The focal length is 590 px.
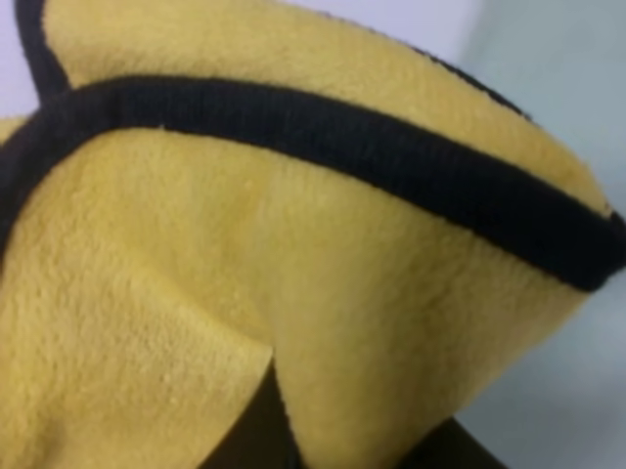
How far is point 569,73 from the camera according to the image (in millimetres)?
184

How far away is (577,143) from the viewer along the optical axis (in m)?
0.191

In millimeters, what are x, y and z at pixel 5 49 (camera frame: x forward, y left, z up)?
(145, 74, 45)

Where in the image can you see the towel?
(196,293)

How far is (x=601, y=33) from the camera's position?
182 millimetres

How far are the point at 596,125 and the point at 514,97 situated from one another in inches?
1.19

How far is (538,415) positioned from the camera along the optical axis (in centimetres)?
21.6

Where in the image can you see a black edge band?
(341, 167)

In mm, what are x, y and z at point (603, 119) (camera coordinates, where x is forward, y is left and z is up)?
(190, -91, 37)

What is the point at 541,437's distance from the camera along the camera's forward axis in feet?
0.720

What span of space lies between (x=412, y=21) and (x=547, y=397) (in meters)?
0.138

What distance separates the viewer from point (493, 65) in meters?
0.178

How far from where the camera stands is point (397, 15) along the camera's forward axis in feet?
0.549

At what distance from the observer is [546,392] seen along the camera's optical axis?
21.4 centimetres
